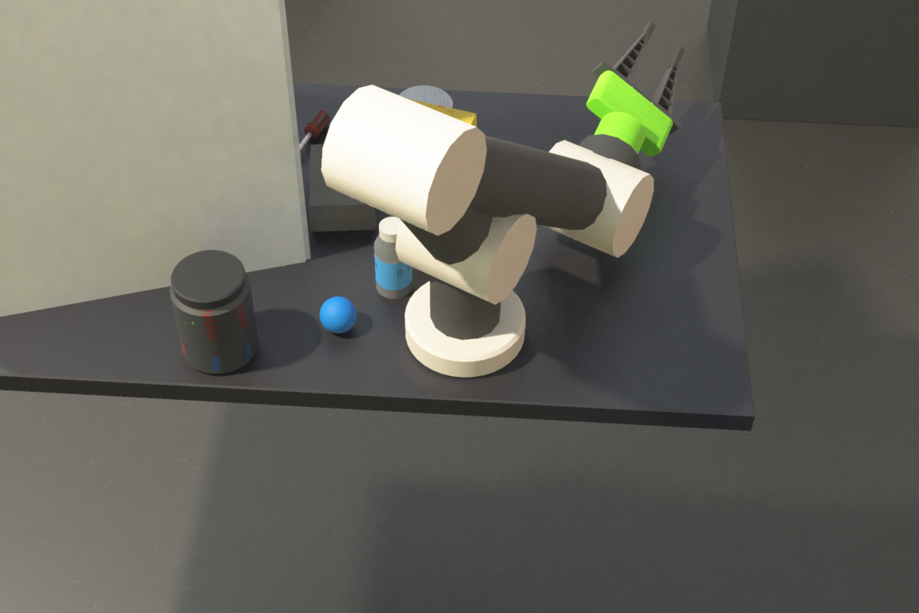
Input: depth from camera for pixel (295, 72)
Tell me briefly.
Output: Around 3.33 m.
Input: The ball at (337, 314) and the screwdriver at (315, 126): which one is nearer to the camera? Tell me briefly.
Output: The ball is in front.
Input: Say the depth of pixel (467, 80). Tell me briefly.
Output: Roughly 3.32 m from the viewpoint.
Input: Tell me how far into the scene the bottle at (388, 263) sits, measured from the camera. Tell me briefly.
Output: It's about 1.59 m away.
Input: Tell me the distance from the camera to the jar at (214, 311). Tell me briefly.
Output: Approximately 1.47 m.
